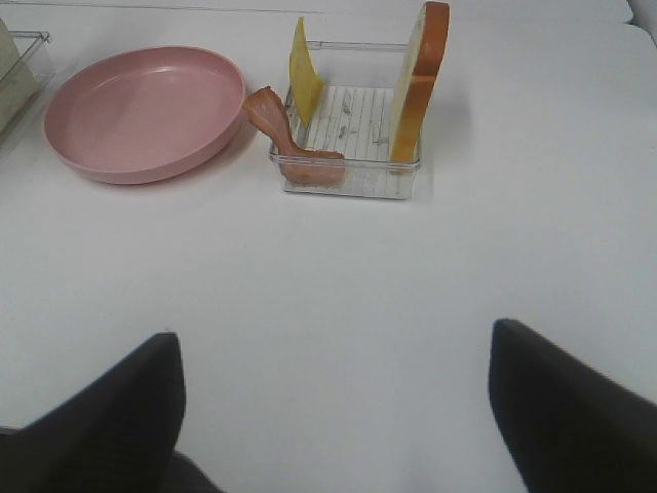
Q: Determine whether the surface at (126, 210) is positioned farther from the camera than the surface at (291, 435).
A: yep
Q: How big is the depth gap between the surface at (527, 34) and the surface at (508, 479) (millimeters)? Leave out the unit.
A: 318
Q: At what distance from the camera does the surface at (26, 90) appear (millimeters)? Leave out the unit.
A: 581
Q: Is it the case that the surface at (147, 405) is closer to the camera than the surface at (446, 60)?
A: yep
